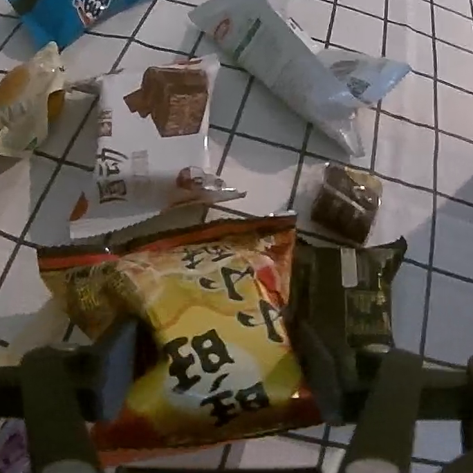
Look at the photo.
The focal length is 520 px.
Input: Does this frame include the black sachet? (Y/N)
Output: Y
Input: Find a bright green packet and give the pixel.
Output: The camera can't see the bright green packet from here.
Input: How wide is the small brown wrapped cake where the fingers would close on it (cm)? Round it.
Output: About 3 centimetres
